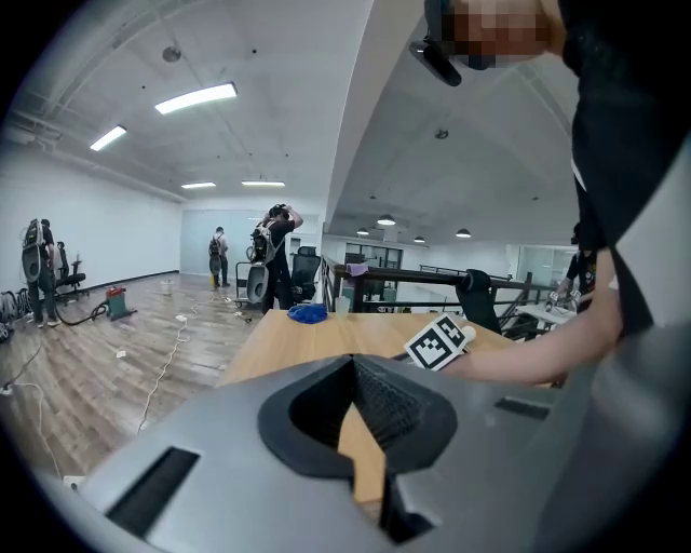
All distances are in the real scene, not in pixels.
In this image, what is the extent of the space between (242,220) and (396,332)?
18.987 ft

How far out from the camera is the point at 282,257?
1961 mm

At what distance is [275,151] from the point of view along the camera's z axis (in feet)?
11.269

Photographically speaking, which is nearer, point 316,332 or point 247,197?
point 316,332

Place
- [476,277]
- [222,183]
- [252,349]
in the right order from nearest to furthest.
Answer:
[252,349] → [476,277] → [222,183]

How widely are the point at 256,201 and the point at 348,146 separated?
4665mm

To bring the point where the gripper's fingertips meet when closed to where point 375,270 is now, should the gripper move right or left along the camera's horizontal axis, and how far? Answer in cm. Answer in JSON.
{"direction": "right", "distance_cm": 16.8}

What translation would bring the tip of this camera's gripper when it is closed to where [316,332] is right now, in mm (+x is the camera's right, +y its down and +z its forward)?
(-136, 184, 545)

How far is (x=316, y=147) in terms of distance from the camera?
3349mm

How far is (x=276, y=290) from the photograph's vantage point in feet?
6.525

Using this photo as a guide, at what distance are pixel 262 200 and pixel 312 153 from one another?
231.7 centimetres

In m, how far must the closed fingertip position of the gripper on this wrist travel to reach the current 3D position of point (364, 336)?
0.592

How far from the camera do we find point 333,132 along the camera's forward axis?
281.9cm

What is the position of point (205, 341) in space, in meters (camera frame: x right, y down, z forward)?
(-1.645, 0.770, 1.459)

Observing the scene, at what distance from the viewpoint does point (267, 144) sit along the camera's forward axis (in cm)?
310.0

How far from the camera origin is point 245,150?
10.584 feet

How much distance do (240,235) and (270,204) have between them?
4.709ft

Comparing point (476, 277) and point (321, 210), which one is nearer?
point (476, 277)

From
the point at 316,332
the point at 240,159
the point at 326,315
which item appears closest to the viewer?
the point at 316,332

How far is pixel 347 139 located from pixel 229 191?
5.319 metres

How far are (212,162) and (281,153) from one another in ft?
7.417

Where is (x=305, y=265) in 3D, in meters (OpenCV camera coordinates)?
(-0.683, -0.169, 2.560)

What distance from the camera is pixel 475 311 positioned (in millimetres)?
999

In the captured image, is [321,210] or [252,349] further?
[321,210]

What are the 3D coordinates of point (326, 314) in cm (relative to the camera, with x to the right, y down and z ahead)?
(-10.7, 20.2, 81.8)

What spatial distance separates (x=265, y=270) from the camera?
1801 millimetres

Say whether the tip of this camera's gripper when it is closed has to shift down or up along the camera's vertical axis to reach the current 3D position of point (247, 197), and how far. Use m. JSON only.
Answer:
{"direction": "up", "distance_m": 2.677}
